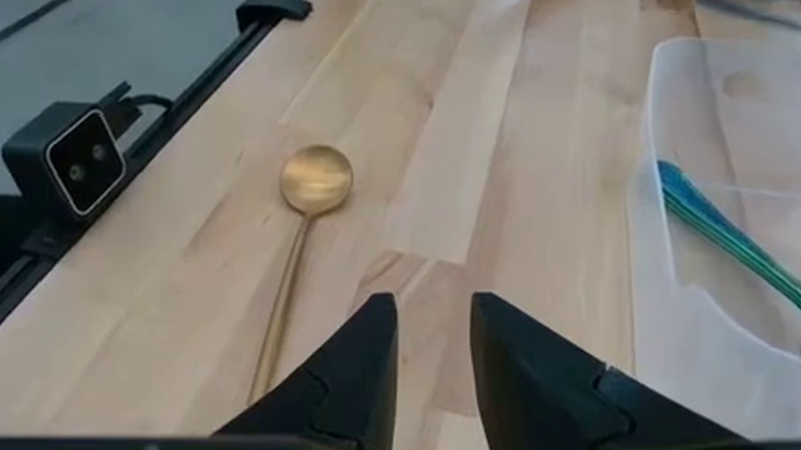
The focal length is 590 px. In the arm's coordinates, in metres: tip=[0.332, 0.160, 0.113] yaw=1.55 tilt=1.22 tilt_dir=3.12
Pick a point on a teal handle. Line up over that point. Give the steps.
Teal handle: at (790, 294)
Going straight down, the gripper lands: below the picture
Gap right in the picture ≈ 0.165 m
Gap up in the picture ≈ 0.102 m
Picture right, in the arm's axes = (cos(yaw), sin(yaw)) = (cos(1.55), sin(1.55)) = (0.021, 1.000)
Picture up, in the arm's axes = (-sin(yaw), cos(yaw)) = (-1.000, 0.021)
Move = gap right · picture right + gap up · picture up = 0.165 · (0.021, 1.000) + 0.102 · (-1.000, 0.021) = (-0.099, 0.167) m
Goal = tip + move = (0.332, 0.160) + (-0.099, 0.167) = (0.233, 0.327) m
Distance to move = √((-0.099)² + 0.167²) = 0.194 m
Lined up to begin with (within 0.02 m)? 0.194 ≥ 0.02, so no
